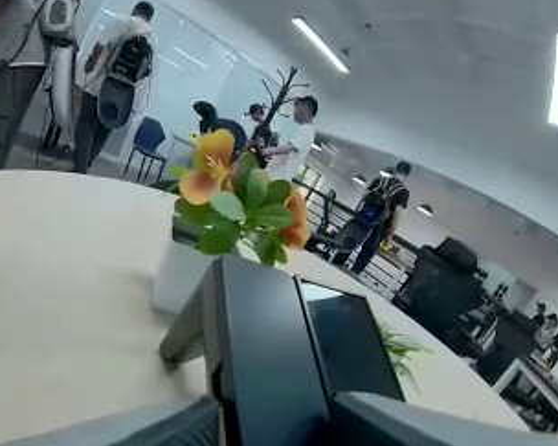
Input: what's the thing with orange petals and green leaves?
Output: a potted flower plant
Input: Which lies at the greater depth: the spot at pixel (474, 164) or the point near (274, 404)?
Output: the spot at pixel (474, 164)
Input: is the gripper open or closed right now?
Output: it looks closed around the dark boxy object at the bottom of the view.
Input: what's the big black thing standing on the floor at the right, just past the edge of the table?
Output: a black office chair
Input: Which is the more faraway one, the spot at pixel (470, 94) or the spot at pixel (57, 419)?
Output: the spot at pixel (470, 94)
